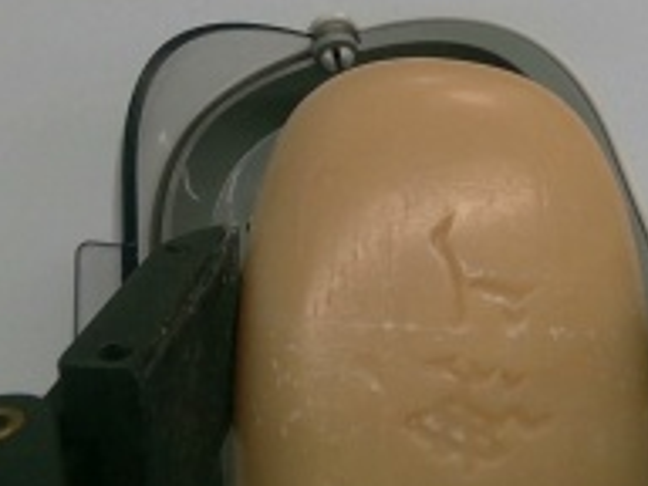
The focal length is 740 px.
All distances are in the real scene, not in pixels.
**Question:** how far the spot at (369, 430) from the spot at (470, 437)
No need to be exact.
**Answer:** Around 0.01m.

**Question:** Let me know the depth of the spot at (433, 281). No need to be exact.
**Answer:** Around 0.08m.

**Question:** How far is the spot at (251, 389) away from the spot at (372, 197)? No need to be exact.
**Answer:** Around 0.03m.

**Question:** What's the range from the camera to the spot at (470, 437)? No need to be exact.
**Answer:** Around 0.08m.

